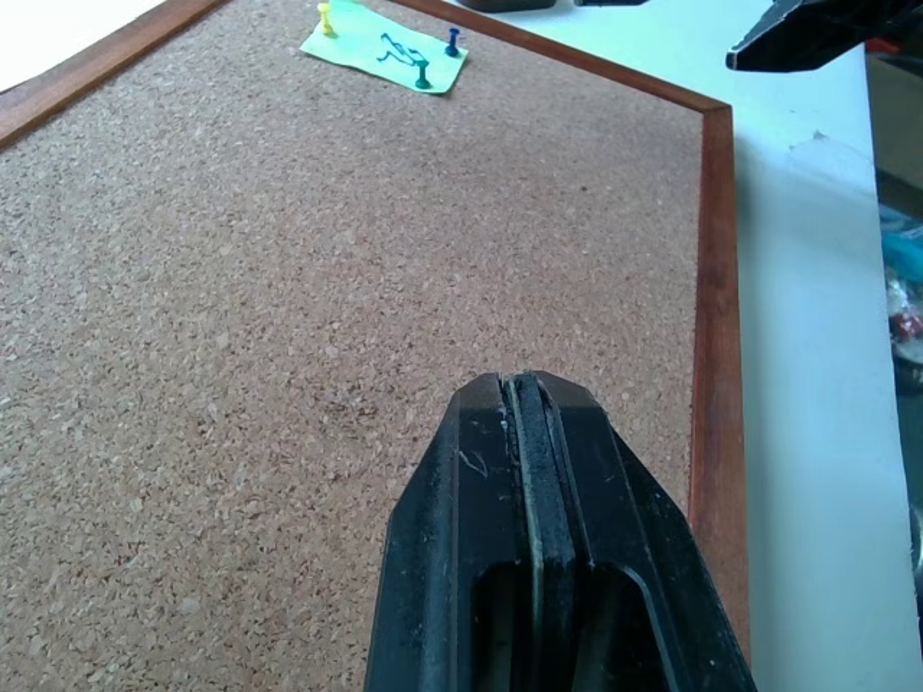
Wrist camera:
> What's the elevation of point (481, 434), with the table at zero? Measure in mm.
89 mm
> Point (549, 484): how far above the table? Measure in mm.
92 mm
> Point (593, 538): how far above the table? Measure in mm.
96 mm
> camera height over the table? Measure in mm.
152 mm
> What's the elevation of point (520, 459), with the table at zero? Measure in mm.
90 mm
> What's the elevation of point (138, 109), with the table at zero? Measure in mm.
0 mm
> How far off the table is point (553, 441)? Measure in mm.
90 mm
